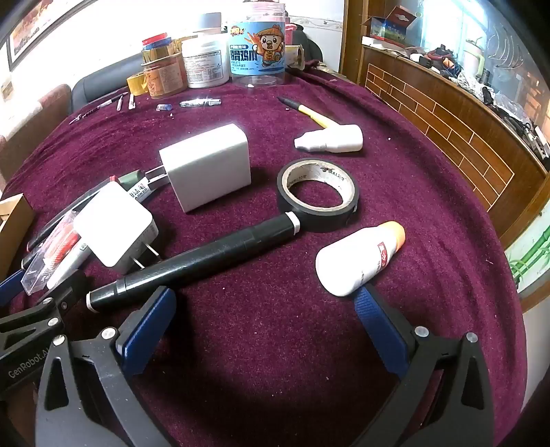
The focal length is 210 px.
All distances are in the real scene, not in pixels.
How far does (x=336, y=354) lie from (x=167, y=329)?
90mm

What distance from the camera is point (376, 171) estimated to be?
173 mm

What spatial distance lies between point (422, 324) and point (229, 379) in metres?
0.116

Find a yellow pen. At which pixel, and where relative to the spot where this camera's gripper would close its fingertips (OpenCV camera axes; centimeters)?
[309,112], offset (5.5, -17.4, 9.8)

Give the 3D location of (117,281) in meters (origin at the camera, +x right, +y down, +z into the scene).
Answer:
(-0.086, 0.032, 0.099)

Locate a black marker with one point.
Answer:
(199, 258)

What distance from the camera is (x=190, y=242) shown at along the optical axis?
0.132 metres

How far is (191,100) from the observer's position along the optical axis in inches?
11.05

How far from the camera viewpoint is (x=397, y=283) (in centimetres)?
11.0

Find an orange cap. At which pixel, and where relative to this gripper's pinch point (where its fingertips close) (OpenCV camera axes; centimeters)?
(397, 231), offset (7.9, -3.3, -2.0)

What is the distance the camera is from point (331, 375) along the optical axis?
0.083 meters

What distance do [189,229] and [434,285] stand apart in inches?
6.87

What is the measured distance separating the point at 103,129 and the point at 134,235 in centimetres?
31.2

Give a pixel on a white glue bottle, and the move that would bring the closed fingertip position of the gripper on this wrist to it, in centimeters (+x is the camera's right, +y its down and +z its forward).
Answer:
[333,139], offset (6.2, -11.3, 4.3)

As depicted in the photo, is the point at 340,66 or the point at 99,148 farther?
the point at 340,66

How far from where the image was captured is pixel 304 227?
0.132 meters

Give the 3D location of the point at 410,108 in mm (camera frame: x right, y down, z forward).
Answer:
(616, -492, 628)

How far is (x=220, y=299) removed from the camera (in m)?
0.110

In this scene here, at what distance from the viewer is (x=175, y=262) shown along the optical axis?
108mm

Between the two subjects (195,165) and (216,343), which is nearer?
(216,343)

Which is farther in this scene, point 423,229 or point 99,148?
point 99,148

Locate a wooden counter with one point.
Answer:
(447, 113)

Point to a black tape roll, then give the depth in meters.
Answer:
[318, 194], 0.154 meters
